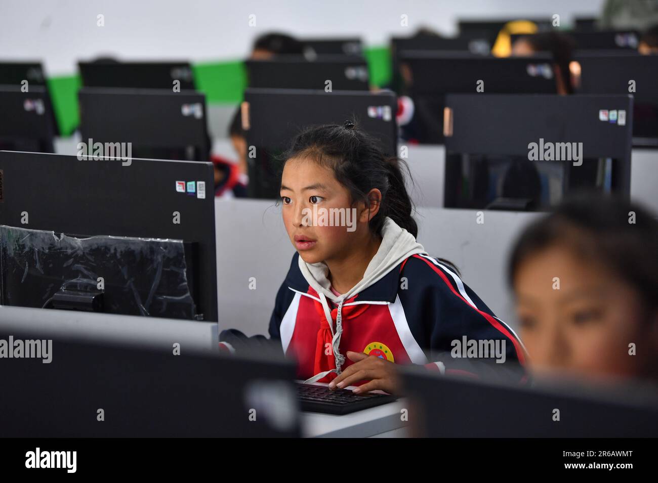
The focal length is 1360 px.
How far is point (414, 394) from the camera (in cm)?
155.1
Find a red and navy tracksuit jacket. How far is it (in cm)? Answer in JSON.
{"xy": [394, 322], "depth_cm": 250.6}
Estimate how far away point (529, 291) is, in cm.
167.5
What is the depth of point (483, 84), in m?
3.592
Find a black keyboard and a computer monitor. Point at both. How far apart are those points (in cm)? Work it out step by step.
Black keyboard: at (337, 399), depth ≈ 224.0 cm
Computer monitor: at (533, 149), depth ≈ 309.4 cm
Difference in the image plane ≈ 65.0 cm
Depth difference = 309.4 - 224.0 = 85.4 cm
Total distance = √(difference in the image plane² + depth difference²) = √(65.0² + 85.4²) = 107.3 cm
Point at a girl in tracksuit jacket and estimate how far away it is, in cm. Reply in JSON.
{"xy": [370, 276], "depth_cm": 252.0}
